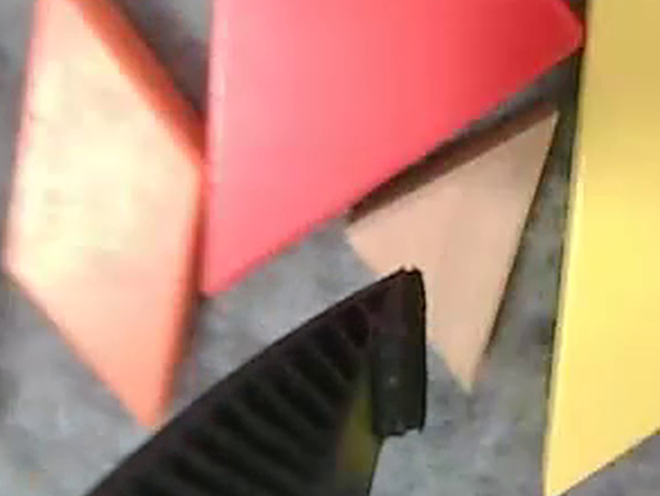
What's the z-distance of the point at <629, 55> from the camera?
1) 3.3 cm
2) 6.4 cm
3) 12.5 cm
3

Compute the depth of the small plain-wood triangle at <460, 226> in camera coordinates.
1) 6.6 cm
2) 14.6 cm
3) 32.0 cm
2

The point at <158, 210> is how far from the camera?
1) 26.0 cm
2) 14.9 cm
2

